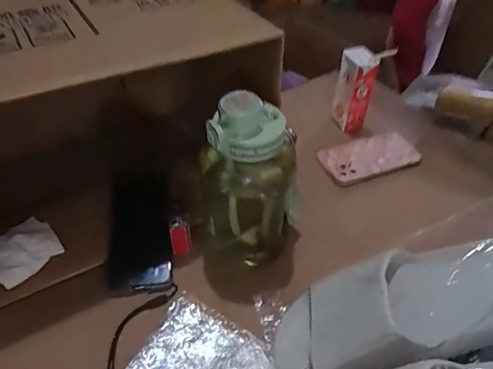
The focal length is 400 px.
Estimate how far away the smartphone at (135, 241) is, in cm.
52.7
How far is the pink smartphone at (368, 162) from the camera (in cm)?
67.0
